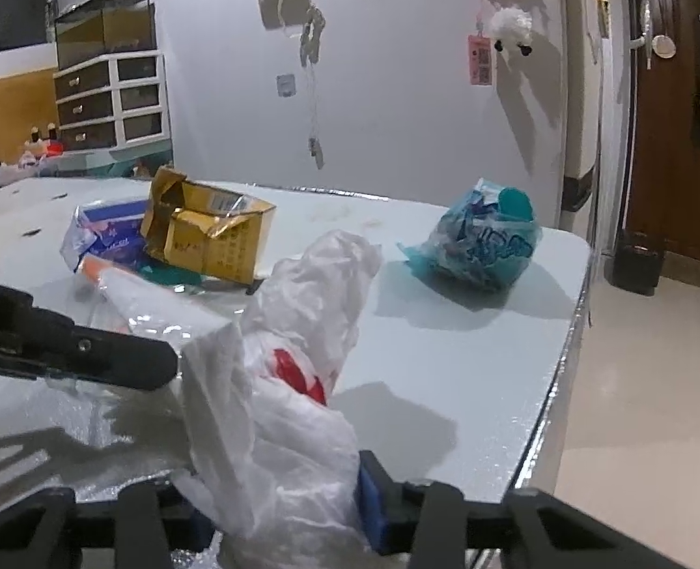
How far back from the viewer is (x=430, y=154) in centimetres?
103.9

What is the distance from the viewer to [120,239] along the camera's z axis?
356mm

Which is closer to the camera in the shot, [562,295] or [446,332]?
[446,332]

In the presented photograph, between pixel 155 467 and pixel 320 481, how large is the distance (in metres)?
0.104

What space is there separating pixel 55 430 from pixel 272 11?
118.0cm

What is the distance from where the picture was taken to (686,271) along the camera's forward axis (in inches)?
93.45

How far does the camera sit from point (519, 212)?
11.55 inches

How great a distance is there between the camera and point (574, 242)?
1.360 feet

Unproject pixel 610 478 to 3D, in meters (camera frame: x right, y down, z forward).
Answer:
(0.706, 0.483, 1.076)

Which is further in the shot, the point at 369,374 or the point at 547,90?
the point at 547,90

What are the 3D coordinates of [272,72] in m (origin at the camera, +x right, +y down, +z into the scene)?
(-0.186, -0.553, 1.164)

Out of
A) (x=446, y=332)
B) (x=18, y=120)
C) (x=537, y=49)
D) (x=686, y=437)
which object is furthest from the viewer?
(x=18, y=120)

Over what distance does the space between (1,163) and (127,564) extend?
70.53 inches

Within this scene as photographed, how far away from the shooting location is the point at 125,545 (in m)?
0.062

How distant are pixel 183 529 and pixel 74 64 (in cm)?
160.3

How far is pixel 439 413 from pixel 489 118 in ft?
2.846

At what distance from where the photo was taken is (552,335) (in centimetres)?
26.8

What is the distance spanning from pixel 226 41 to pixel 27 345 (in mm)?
1285

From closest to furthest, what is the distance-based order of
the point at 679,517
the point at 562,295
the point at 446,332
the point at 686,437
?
the point at 446,332 < the point at 562,295 < the point at 679,517 < the point at 686,437

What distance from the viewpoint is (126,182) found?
75.1cm

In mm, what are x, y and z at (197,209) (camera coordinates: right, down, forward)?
(-107, -55, 333)

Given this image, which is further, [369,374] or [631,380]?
[631,380]

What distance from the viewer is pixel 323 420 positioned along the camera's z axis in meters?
0.116
